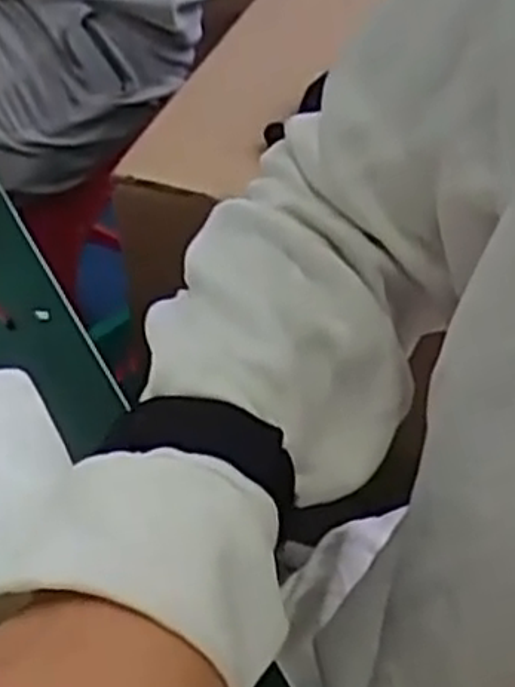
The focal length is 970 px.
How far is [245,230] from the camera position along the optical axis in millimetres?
374

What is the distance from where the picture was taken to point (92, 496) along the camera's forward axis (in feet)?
0.896

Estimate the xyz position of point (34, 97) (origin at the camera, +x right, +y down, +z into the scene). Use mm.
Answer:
(-218, -236, 979)

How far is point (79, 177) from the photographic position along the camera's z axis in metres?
1.054

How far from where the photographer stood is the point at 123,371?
1305 mm

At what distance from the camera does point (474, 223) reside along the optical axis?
0.961 feet

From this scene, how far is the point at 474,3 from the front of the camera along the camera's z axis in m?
0.295

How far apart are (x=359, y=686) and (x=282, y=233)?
7.38 inches

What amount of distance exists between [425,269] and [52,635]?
201 millimetres

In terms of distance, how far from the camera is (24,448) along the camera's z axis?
41.2 cm

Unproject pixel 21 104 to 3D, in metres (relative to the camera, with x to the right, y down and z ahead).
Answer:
(-0.230, -0.228, 0.973)

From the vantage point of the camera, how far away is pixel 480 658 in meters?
0.307

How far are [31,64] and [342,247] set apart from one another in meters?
0.698

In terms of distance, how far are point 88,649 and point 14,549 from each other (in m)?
0.158

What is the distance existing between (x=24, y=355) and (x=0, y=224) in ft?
0.381

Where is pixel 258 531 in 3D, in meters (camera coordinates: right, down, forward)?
(0.000, 0.055, 0.276)

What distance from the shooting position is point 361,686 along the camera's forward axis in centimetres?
39.2

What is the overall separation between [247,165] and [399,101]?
310 millimetres
